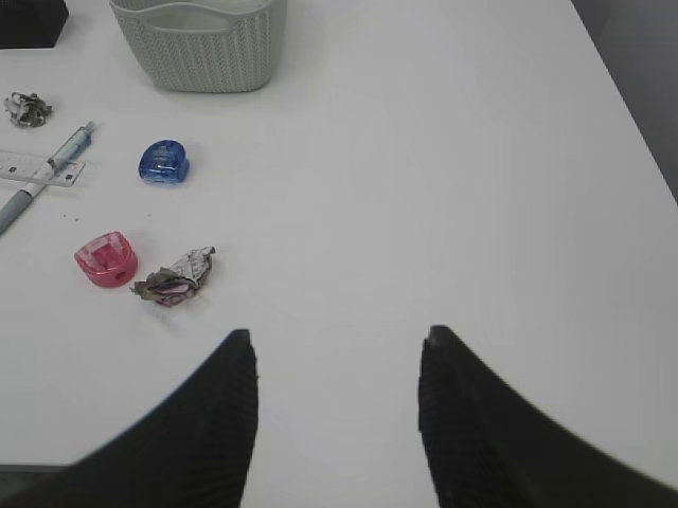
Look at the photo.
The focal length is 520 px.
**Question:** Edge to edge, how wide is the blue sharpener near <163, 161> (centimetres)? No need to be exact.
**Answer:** ~4 cm

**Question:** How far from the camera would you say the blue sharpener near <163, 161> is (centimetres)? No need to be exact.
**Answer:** ~44 cm

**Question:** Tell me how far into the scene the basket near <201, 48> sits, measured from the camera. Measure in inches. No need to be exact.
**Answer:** ~19 in

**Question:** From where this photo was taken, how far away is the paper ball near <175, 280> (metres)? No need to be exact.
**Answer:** ~0.37 m

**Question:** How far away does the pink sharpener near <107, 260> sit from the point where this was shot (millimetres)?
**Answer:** ~384 mm

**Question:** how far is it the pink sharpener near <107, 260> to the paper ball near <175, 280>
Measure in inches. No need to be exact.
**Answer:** ~2 in

